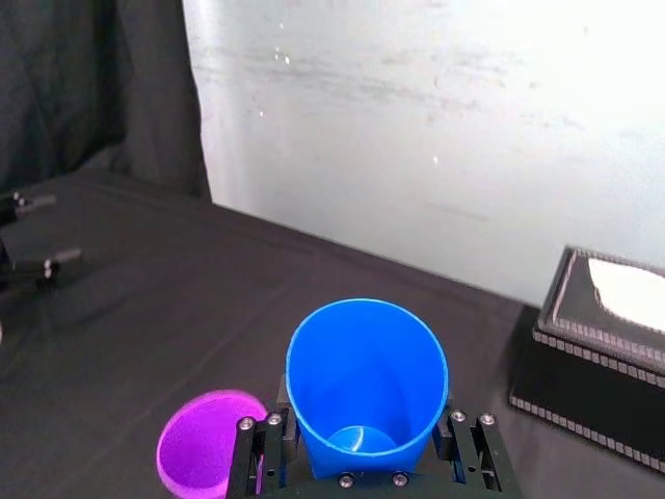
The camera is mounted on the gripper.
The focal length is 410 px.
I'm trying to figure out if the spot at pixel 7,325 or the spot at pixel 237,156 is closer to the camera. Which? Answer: spot at pixel 7,325
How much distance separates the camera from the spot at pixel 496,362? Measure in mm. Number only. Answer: 384
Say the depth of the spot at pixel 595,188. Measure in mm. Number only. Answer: 589
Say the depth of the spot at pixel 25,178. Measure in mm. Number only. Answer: 737
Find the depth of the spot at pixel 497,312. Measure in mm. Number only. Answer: 442
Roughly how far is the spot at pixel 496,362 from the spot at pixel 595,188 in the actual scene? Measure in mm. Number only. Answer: 364
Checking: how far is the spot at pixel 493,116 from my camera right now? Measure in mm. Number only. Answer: 624
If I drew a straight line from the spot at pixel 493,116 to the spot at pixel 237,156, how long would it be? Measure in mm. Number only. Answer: 602
